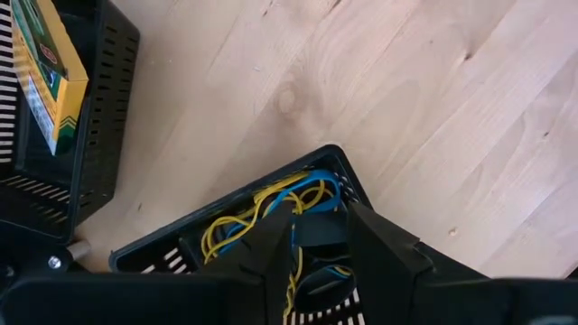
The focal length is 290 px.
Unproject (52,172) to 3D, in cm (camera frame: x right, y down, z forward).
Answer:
(-18.9, 0.6, 22.9)

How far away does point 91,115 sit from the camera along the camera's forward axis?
0.169 m

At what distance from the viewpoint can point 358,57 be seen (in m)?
0.193

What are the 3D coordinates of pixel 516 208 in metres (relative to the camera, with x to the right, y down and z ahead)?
(0.151, 0.029, 0.195)

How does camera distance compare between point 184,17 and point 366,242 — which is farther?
point 184,17

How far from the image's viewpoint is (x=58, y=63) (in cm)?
14.6

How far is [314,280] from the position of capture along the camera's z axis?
0.207 metres

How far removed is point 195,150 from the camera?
8.51 inches

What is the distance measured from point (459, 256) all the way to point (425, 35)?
152mm

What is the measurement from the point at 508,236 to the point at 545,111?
86 millimetres

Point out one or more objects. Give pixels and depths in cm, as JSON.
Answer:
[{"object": "yellow-green box", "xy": [50, 77], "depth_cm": 15.9}]

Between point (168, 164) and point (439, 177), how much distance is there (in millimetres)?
195

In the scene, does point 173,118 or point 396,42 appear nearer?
point 396,42

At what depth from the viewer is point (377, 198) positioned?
205 mm

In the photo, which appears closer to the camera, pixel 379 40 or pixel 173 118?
pixel 379 40

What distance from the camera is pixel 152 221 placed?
229 millimetres

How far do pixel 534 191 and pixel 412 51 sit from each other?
0.123 m

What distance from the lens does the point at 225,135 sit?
21.2cm
